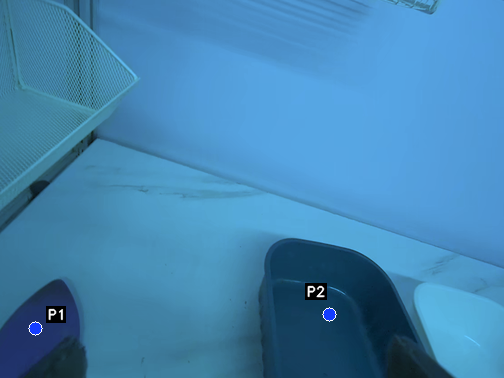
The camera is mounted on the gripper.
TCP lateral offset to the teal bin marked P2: right: 116 millimeters
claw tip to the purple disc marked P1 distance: 271 millimeters
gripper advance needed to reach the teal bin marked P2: 210 millimeters
